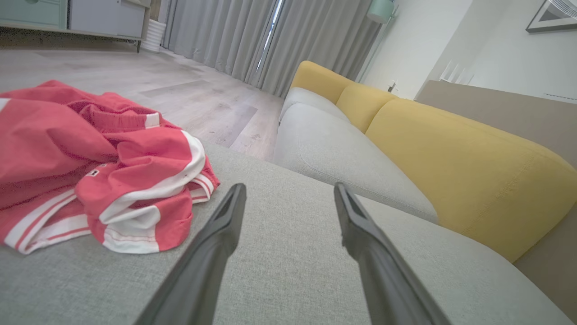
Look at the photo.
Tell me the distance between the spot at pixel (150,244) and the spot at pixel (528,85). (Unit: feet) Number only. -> 6.3
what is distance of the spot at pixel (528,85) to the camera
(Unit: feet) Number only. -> 3.9
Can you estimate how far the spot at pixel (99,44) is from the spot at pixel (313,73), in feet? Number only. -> 7.4
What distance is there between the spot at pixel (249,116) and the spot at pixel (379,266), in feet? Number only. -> 6.8
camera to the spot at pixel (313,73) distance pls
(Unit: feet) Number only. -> 8.8
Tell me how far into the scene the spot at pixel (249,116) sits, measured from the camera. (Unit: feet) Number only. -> 6.6
